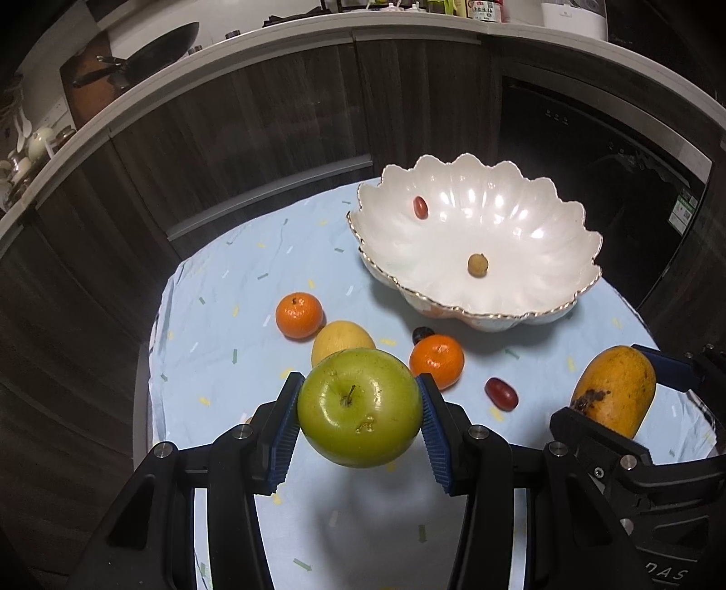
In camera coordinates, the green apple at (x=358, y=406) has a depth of 8.8 centimeters.
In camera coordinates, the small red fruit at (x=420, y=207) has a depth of 34.9 centimeters.
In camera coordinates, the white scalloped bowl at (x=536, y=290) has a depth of 25.7 centimeters.
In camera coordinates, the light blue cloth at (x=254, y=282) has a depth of 33.5 centimeters.
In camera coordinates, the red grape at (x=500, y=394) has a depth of 20.0 centimeters.
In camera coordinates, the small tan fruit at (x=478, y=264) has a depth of 27.3 centimeters.
